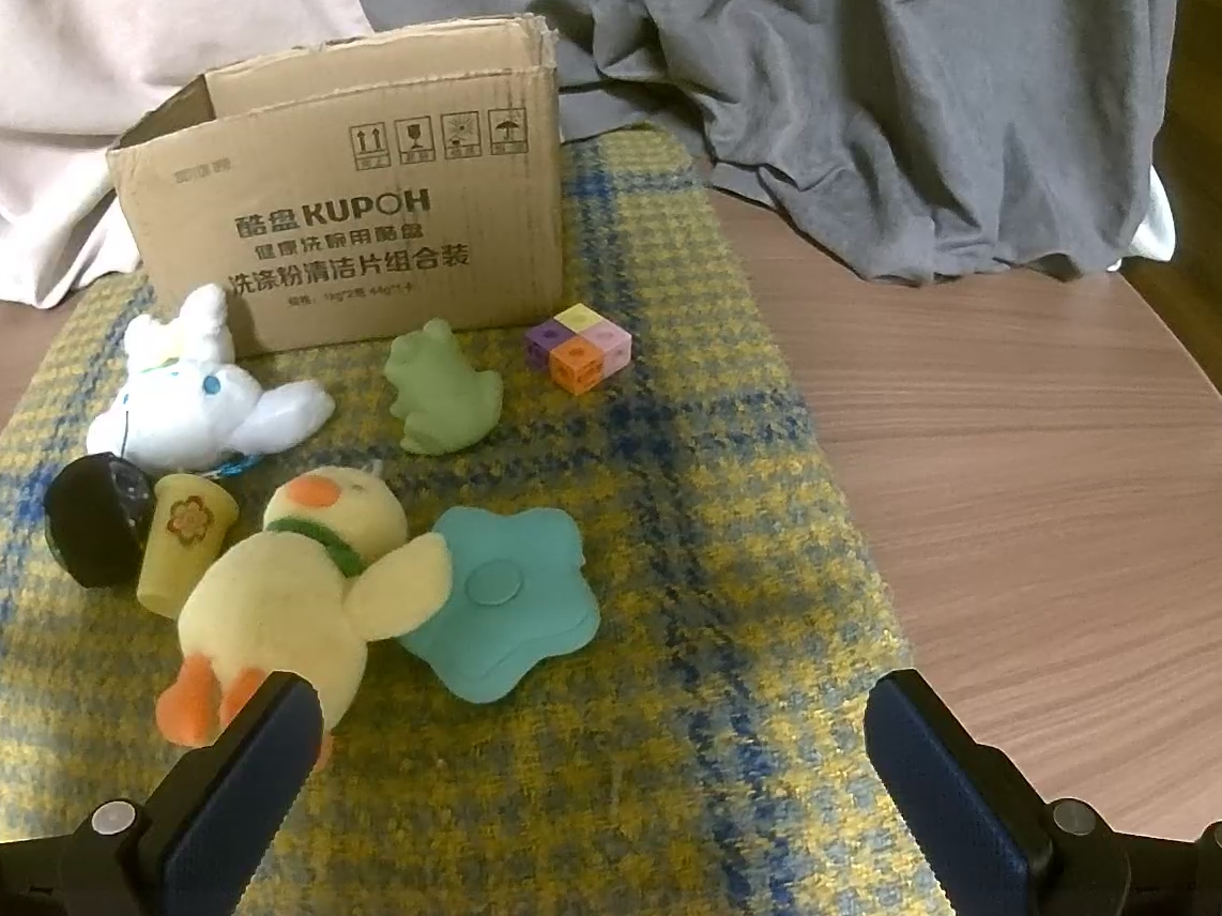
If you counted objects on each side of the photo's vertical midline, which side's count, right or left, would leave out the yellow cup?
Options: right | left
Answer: right
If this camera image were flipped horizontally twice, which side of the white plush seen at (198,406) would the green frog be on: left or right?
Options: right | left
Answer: right
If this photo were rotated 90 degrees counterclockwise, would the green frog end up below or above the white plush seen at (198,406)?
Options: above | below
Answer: above
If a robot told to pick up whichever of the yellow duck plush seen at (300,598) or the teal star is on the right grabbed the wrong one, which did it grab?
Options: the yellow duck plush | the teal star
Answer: the yellow duck plush
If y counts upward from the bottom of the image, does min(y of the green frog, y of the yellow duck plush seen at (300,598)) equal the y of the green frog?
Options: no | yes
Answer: no
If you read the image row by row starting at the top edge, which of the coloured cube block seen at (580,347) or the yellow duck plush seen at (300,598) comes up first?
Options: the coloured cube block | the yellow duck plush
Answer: the coloured cube block
